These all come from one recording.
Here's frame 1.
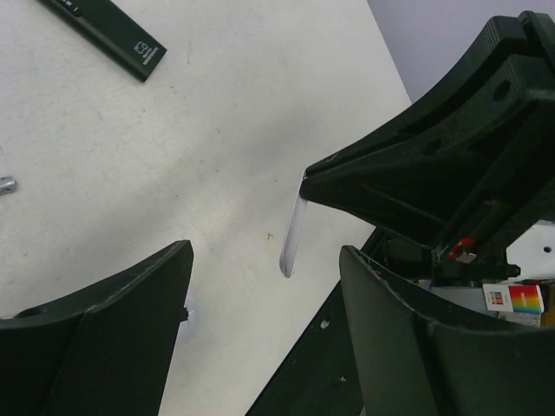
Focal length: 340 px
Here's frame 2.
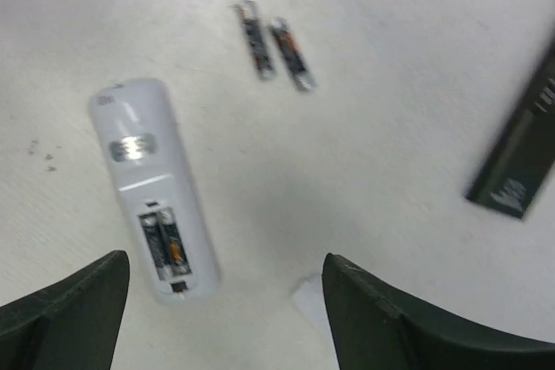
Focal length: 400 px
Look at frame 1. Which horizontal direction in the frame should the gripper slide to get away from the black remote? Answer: right
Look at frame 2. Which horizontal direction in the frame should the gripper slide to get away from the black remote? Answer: left
